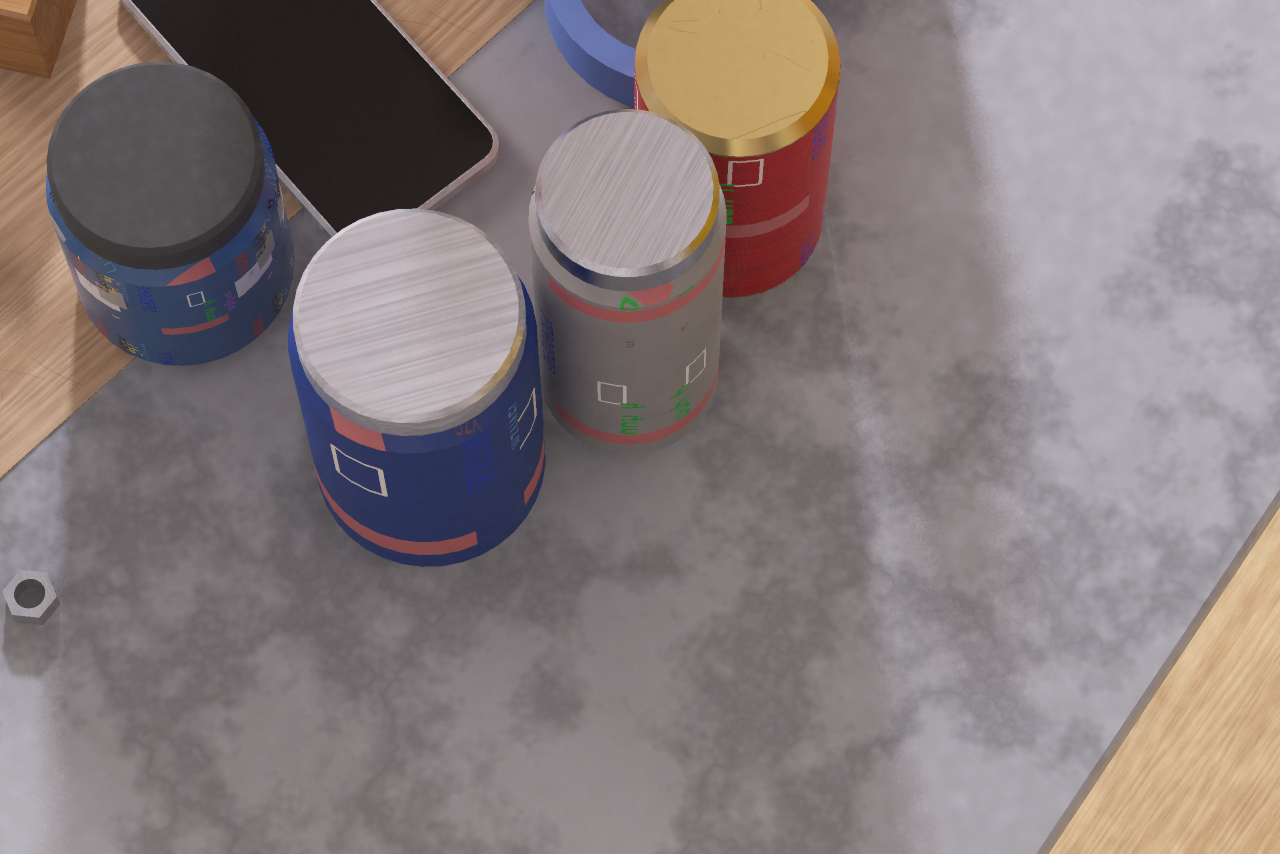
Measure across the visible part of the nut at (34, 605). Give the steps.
True span: about 2.1 cm
Opposite edges: (20, 570), (42, 624)
Span in the image = sqrt((42 - 20)^2 + (624 - 570)^2) = 58 px
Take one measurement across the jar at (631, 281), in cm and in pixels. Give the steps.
True span: about 5.9 cm
Opposite edges: (533, 281), (722, 281)
Span in the image = 722 - 533 = 189 px
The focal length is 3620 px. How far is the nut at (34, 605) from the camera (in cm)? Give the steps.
Depth = focal length * true span / span in the image = 3620 * 2.1 / 58 = 131.1 cm
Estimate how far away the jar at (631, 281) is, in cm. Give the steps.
Depth = focal length * true span / span in the image = 3620 * 5.9 / 189 = 113.0 cm
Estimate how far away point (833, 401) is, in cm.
124.7
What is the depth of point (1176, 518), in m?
1.231
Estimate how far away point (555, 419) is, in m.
1.245
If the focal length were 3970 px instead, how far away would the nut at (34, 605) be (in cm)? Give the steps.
Depth = focal length * true span / span in the image = 3970 * 2.1 / 58 = 143.7 cm
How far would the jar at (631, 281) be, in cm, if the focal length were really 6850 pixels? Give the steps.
Depth = focal length * true span / span in the image = 6850 * 5.9 / 189 = 213.8 cm
